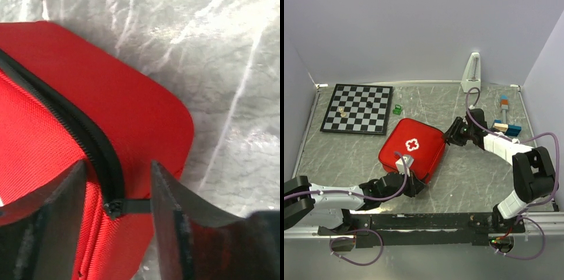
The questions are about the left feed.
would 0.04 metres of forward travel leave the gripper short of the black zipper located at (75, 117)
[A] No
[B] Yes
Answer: [A] No
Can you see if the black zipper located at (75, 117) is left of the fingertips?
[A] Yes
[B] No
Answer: [A] Yes
